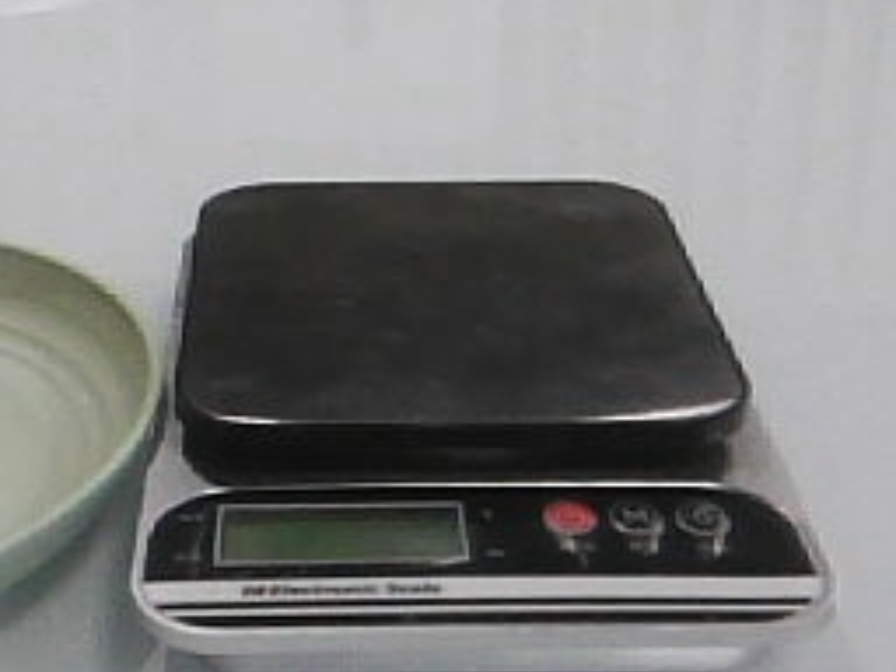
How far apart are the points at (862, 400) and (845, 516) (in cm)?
6.1
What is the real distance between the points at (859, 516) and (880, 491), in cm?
1.4
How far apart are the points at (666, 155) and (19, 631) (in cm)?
35.1
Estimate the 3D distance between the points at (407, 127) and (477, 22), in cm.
14.6
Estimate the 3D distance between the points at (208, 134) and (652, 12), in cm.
25.9
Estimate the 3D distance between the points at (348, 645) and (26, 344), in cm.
17.8
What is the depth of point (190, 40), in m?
0.801
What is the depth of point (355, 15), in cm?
83.8
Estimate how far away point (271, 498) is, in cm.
39.0
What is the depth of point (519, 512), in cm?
39.2
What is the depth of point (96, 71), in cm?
75.9
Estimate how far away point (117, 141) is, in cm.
68.0
